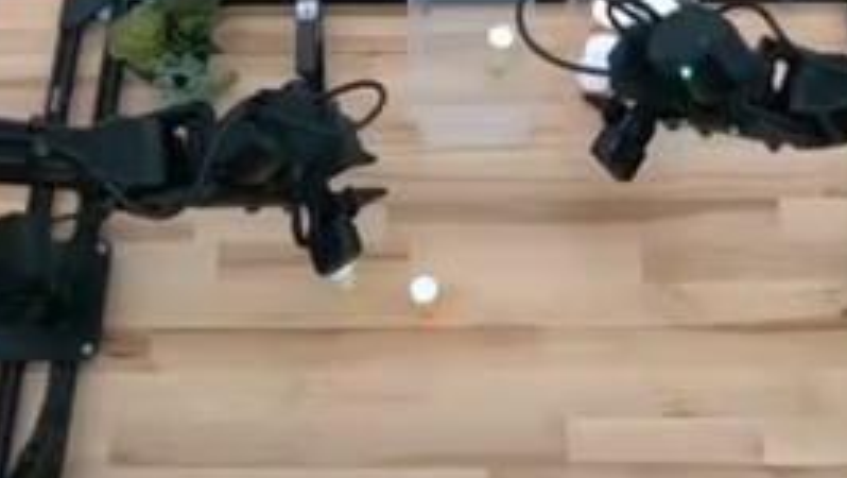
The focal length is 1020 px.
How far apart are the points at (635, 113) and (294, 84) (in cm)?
32.4
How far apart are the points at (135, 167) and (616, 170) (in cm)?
42.7
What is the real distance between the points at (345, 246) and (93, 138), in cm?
23.1
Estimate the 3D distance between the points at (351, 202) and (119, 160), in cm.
22.0
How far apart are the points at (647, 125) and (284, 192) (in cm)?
34.4
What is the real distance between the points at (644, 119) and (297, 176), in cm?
32.8
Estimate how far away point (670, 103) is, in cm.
93.2
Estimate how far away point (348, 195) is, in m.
0.94
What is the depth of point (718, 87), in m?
0.85
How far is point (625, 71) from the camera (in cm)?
90.8
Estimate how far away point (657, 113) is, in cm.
95.4
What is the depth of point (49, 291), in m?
0.92
